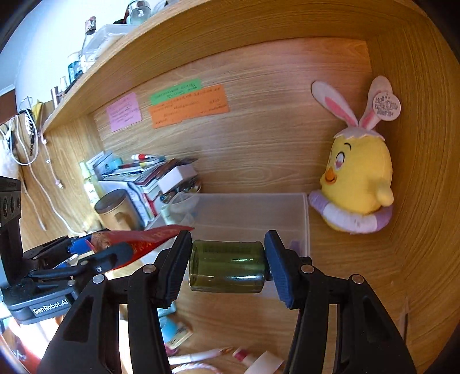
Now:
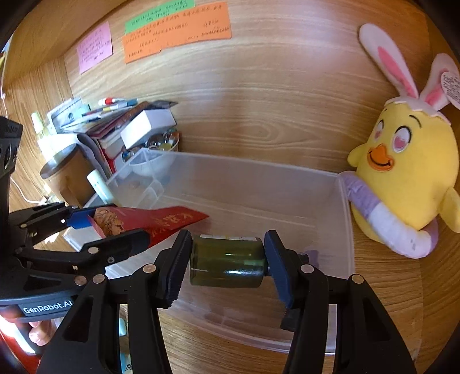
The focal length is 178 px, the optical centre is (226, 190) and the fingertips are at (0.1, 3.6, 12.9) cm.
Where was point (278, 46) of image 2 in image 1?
[260, 113]
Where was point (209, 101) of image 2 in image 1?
[219, 157]
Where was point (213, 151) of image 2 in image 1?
[225, 191]
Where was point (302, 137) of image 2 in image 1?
[285, 173]
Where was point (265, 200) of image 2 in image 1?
[263, 218]
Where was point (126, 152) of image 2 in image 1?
[163, 196]
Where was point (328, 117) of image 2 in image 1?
[301, 156]
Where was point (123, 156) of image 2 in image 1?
[161, 198]
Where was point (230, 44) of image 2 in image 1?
[229, 116]
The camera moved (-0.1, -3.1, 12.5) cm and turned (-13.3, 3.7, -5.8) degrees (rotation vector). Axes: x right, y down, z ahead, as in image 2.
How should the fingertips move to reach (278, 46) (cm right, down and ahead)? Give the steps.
Match in image 1: (260, 113)
Lens distortion: too large to triangulate
Depth by eye ≈ 17.1 cm
Right of the camera ≈ 6.8 cm
Down from the camera ≈ -19.2 cm
Offset = (right, down, depth) − fingertips = (6.8, -19.2, 17.1) − (0.1, 3.6, 12.9) = (6.7, -22.8, 4.2) cm
Would the fingertips close on that exact spot? no
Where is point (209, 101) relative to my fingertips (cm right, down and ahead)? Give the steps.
Match in image 1: (219, 157)
Lens distortion: small
With the camera's turn undone = (219, 157) rotated by (13.3, -3.7, 5.8) degrees = (212, 110)
Disparity in y = 110 − 101 = 9 px, too small to triangulate
Depth by eye ≈ 26.1 cm
Right of the camera ≈ -2.8 cm
Down from the camera ≈ -14.4 cm
Offset = (right, down, depth) − fingertips = (-2.8, -14.4, 26.1) − (0.1, 3.6, 12.9) = (-2.9, -18.0, 13.2) cm
Would the fingertips close on that exact spot? no
